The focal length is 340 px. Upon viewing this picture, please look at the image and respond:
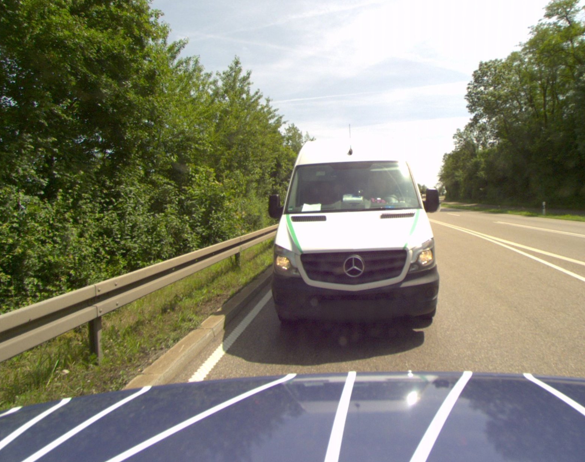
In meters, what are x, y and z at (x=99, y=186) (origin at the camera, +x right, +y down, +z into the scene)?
(-3.82, -0.97, 7.80)

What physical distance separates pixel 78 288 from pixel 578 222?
2032 cm

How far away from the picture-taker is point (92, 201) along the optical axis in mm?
7359

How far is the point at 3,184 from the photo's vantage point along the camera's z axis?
5.64 meters

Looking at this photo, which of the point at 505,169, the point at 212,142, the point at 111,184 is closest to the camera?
the point at 111,184

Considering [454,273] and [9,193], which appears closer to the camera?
[9,193]

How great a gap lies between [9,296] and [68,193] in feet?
6.65

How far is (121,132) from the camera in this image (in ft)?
26.3

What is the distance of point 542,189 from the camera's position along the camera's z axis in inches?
1337

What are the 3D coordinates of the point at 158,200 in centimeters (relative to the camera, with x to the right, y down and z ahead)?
(-346, -89, 1004)

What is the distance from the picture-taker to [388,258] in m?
3.40

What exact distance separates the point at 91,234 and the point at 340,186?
4762 mm

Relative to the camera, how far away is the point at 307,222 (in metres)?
4.41

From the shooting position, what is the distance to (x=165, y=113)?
833 centimetres

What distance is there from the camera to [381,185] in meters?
5.54

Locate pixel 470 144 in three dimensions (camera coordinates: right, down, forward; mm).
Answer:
(34663, -16637, 59995)

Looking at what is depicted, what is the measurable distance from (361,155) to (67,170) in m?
5.65

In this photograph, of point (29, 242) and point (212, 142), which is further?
point (212, 142)

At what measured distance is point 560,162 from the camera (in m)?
29.1

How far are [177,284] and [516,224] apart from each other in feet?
55.7

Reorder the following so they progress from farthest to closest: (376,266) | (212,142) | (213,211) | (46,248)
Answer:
(212,142)
(213,211)
(46,248)
(376,266)

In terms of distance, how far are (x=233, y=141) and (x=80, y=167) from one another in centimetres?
906

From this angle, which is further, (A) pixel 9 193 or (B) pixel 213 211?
(B) pixel 213 211
